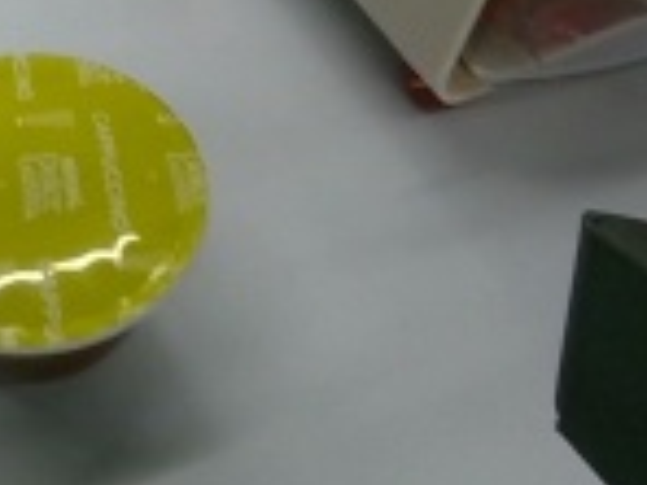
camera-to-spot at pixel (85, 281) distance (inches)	4.9
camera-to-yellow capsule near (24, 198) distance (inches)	5.1
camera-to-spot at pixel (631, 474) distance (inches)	3.6
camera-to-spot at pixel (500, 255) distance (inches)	7.5
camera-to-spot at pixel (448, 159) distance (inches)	7.9
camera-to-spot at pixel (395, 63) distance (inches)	8.5
